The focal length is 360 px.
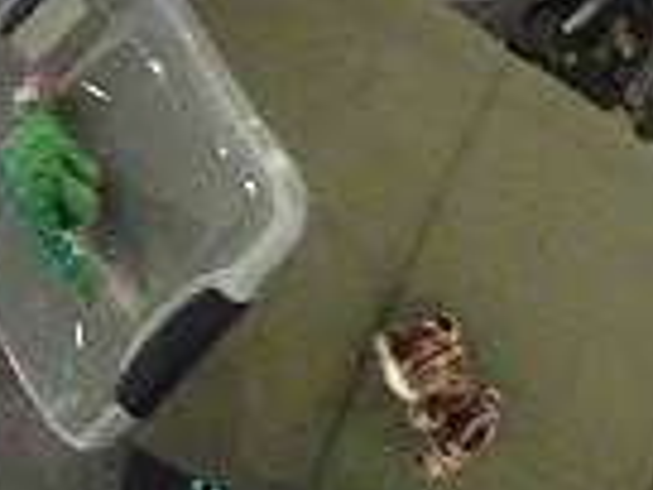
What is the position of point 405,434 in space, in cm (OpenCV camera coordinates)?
(7.9, 24.1, 43.7)

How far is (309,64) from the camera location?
465mm

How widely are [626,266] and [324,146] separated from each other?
49.6cm

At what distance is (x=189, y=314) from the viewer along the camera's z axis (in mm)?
253

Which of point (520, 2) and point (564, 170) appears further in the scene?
point (520, 2)

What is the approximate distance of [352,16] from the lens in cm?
46.9

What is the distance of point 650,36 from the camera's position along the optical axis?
312.3cm

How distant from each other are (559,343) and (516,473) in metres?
0.202

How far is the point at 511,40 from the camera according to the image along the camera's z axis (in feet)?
11.697

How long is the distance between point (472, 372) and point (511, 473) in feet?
0.560

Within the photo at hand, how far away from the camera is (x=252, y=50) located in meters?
0.470

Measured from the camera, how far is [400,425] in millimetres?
437

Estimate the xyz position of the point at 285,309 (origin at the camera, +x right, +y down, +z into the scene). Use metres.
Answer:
(-0.050, 0.075, 0.449)

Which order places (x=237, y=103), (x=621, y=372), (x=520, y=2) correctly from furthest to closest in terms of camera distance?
(x=520, y=2)
(x=621, y=372)
(x=237, y=103)

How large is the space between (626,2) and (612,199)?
600.8 centimetres

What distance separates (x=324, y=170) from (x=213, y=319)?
257 mm

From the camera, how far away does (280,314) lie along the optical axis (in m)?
0.449

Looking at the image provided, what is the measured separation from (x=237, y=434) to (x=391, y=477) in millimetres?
193

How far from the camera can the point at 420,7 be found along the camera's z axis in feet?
1.537

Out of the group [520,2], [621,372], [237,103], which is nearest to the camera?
[237,103]

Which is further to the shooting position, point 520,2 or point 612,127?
point 520,2

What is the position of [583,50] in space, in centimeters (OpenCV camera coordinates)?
(319.0, -260.4, 343.2)

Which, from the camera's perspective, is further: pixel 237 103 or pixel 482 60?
pixel 482 60
